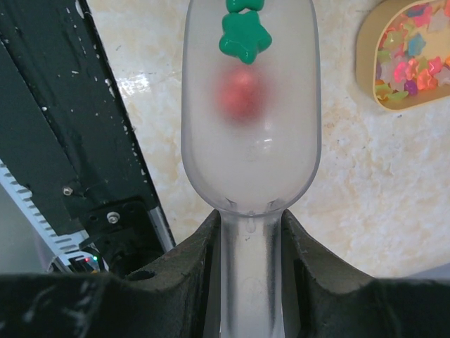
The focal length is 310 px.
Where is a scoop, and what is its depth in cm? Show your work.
Location: (252, 154)
Edge pixels: (185, 168), (316, 168)
Apparent span = 316 - 185 = 131 px
Physical span ≈ 5.7 cm
Depth = focal length * physical span / apparent span = 310 * 5.7 / 131 = 13.5 cm
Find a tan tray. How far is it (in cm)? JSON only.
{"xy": [365, 45], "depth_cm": 28.2}
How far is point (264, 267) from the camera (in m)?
0.115
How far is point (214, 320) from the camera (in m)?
0.093
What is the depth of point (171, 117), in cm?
30.2
